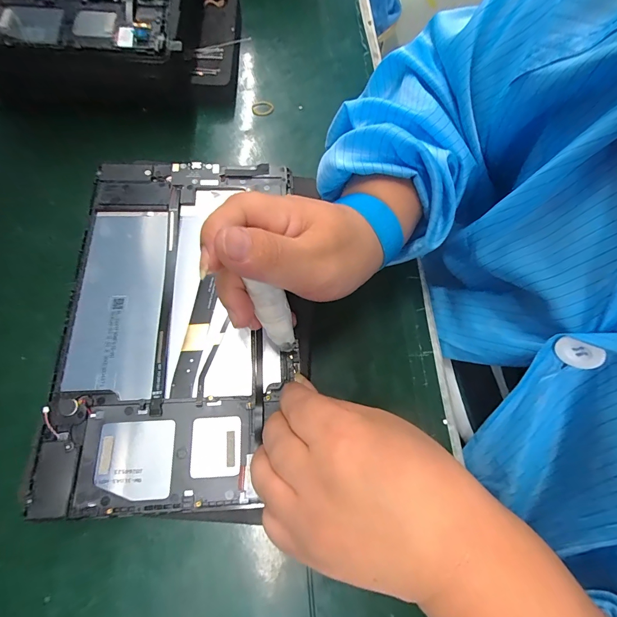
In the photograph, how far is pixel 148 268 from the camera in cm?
23.8

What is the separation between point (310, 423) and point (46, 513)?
15.0 cm

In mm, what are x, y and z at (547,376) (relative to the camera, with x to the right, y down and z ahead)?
(132, 37, 186)

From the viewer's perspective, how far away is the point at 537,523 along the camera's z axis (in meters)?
0.208

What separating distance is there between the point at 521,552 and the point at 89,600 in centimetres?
22.4

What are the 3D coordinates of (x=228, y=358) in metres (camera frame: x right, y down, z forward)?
(-0.051, 0.032, 0.215)

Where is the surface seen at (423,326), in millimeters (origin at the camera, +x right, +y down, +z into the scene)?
(89, 14, 261)

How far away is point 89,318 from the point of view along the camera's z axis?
0.718 ft

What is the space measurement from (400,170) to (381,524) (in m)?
0.184

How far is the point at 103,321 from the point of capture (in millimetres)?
219

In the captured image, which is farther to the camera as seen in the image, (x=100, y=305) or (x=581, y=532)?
(x=100, y=305)

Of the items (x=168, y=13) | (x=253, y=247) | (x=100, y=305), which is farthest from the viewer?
(x=168, y=13)

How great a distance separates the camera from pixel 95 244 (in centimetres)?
23.9

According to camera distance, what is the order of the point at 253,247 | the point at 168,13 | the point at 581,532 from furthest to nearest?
1. the point at 168,13
2. the point at 581,532
3. the point at 253,247

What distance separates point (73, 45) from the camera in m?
0.245

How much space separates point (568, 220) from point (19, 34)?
0.381 metres

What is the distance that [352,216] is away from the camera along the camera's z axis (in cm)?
19.2

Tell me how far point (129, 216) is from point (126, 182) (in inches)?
1.13

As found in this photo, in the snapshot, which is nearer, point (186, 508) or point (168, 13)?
point (186, 508)

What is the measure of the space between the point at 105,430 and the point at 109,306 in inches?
3.09

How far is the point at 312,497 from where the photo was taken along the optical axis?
144mm

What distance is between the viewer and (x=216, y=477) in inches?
7.58
